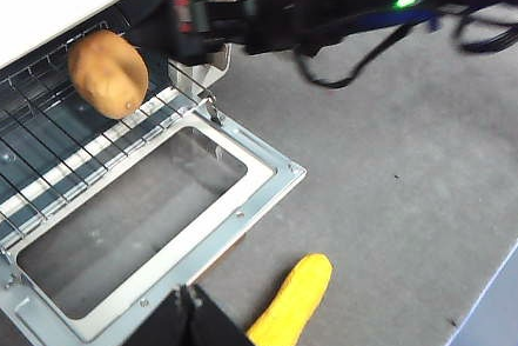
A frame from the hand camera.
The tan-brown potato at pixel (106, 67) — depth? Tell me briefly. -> From the viewpoint of this photo, the tan-brown potato at pixel (106, 67) is 47.6 centimetres away.
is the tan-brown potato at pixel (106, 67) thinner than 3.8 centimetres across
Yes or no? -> no
